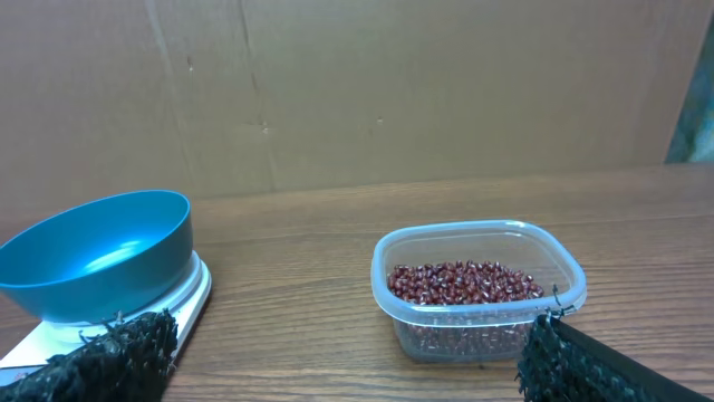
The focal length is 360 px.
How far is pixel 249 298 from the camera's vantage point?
392mm

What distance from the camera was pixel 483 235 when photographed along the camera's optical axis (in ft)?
1.128

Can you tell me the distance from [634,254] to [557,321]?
405 millimetres

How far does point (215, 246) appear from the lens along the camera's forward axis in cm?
49.9

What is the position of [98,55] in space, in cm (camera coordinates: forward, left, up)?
(56.2, 40.0, 22.6)

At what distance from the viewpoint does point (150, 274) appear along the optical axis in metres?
0.315

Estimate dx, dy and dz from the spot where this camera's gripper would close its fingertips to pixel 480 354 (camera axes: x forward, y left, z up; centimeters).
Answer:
(18.6, -9.8, -8.6)

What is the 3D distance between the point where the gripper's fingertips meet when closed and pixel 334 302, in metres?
0.291

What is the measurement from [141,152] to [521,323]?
2.106ft

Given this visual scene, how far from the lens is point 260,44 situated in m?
0.548

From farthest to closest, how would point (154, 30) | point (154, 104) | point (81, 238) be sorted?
point (154, 104) → point (154, 30) → point (81, 238)

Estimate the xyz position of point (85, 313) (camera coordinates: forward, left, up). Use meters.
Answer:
(0.297, 0.223, -0.094)

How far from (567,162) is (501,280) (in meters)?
0.396

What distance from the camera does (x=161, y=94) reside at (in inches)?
23.04

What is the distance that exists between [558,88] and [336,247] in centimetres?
42.3

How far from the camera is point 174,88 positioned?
22.88 inches

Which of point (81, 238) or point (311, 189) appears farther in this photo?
point (311, 189)

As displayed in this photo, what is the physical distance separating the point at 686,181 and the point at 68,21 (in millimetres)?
960

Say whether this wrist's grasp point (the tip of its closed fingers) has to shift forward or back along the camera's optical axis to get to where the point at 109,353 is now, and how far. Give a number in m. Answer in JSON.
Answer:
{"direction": "back", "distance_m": 0.024}

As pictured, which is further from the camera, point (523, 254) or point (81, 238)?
point (81, 238)

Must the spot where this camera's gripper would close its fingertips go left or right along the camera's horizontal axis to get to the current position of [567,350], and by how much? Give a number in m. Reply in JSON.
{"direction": "right", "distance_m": 0.047}

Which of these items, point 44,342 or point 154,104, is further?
point 154,104

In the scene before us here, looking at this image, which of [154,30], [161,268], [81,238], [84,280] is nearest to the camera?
[84,280]

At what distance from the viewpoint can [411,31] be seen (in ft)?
1.749

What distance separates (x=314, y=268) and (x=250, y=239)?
4.99 inches

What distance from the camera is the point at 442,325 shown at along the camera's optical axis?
0.814ft

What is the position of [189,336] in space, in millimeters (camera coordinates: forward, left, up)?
(349, 160, -132)
